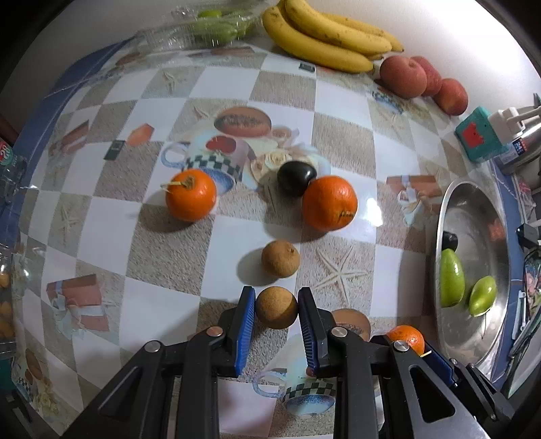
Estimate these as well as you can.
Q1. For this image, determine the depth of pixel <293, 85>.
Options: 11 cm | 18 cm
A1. 18 cm

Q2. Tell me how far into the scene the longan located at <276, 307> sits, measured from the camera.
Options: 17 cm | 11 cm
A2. 11 cm

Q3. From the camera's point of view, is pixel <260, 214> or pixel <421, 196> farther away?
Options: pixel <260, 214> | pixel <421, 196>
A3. pixel <421, 196>

